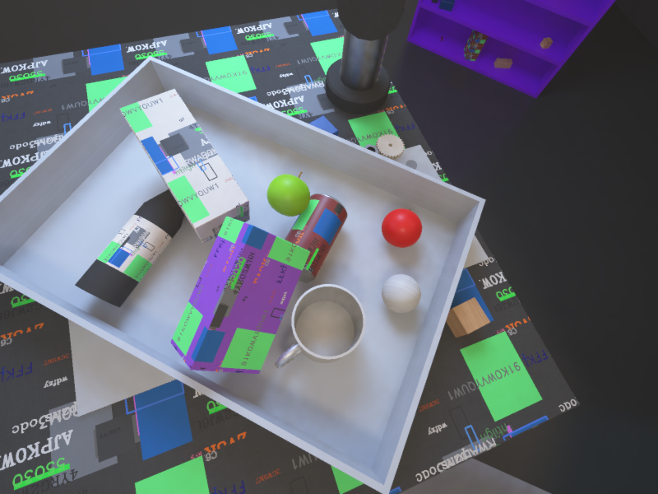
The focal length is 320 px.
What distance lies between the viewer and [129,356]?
438mm

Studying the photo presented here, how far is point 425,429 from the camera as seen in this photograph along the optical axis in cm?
43.0

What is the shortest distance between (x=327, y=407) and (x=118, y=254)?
1.119ft

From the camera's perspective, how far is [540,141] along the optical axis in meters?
1.750

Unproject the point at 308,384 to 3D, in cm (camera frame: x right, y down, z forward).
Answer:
(-2.7, 18.5, 43.7)

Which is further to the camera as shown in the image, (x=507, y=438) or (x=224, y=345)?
(x=507, y=438)

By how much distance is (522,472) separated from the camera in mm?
1145

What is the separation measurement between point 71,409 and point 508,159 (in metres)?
1.913

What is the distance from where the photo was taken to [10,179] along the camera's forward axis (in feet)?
1.741

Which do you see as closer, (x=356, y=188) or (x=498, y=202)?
(x=356, y=188)

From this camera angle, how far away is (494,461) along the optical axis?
1.152 meters

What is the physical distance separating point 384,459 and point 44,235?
57.3 cm

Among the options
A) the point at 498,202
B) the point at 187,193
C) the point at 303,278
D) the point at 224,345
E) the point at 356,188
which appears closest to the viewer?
the point at 224,345

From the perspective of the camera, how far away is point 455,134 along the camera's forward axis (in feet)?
5.668

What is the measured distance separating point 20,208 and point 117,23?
2.047 m

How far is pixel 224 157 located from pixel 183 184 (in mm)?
171

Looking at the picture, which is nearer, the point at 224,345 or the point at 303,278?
the point at 224,345

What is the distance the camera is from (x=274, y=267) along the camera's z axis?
37.3 centimetres

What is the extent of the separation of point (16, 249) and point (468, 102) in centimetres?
200.8

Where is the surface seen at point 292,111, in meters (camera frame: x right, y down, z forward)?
(-0.071, -0.262, 0.627)

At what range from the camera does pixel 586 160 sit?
172.0 cm

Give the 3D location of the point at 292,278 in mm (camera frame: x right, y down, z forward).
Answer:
(-45, 39, 395)

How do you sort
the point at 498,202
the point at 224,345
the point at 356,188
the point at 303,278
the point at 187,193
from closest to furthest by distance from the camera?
the point at 224,345
the point at 187,193
the point at 303,278
the point at 356,188
the point at 498,202
